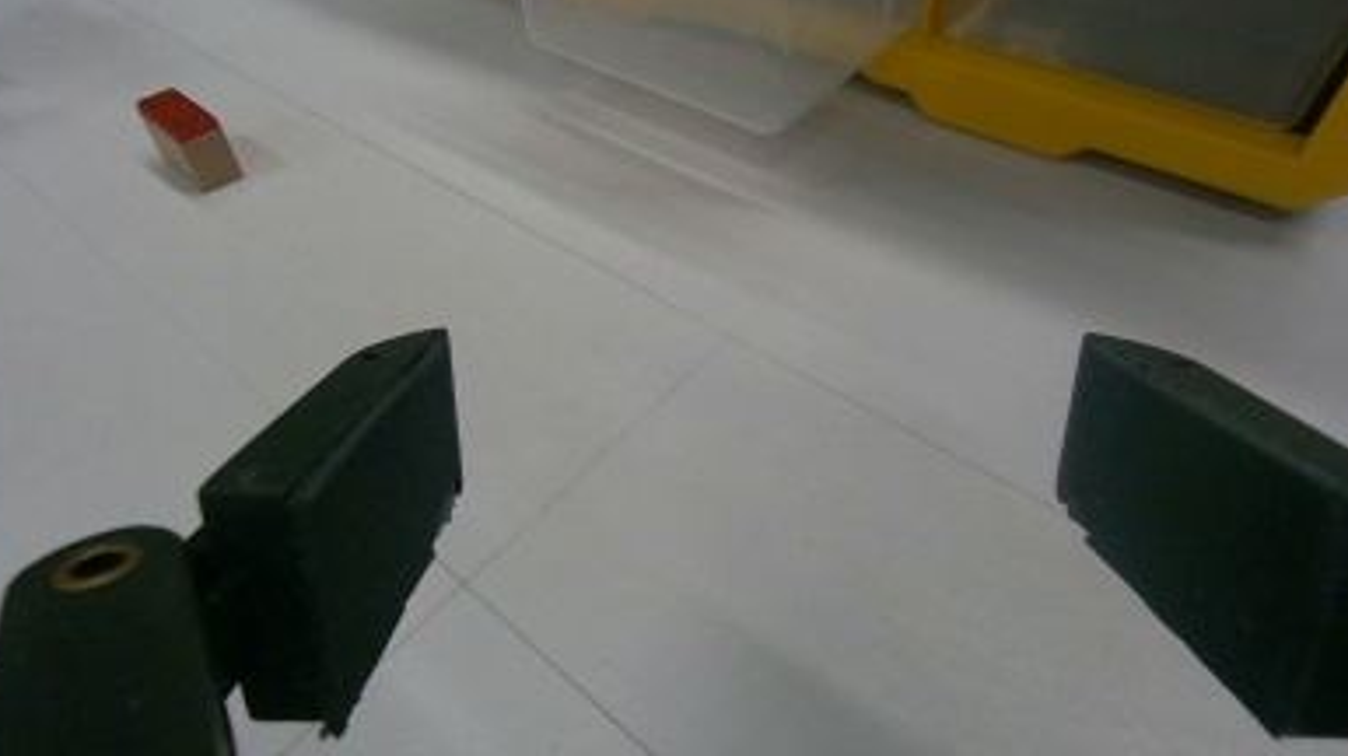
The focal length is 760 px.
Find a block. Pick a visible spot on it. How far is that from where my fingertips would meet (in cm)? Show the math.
Where the fingertips would meet: pixel (748, 379), depth ≈ 11.2 cm
Block: pixel (187, 134), depth ≈ 25.4 cm
Forward = object depth − fingertip depth = 25.4 − 11.2 = 14.2 cm
Right of the fingertips ≈ -17.7 cm
Down from the fingertips ≈ -7.4 cm
Straight-line distance = √(forward² + right² + down²) = √(14.2² + (-17.7)² + (-7.4)²) = 23.9 cm
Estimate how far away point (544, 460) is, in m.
0.185
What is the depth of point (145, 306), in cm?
22.9
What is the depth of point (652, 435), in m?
0.190
